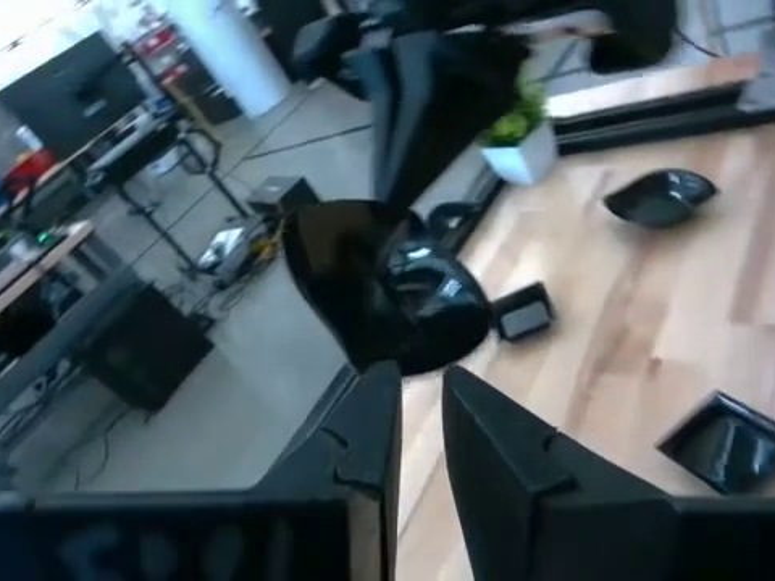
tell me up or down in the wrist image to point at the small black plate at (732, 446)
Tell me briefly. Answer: The gripper should go down.
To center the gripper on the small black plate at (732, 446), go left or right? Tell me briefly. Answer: Looks like right.
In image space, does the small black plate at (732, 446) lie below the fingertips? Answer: Yes.
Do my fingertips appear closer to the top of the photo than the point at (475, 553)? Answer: Yes.
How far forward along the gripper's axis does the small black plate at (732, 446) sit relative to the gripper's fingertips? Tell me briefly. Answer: Around 19.3 cm forward.
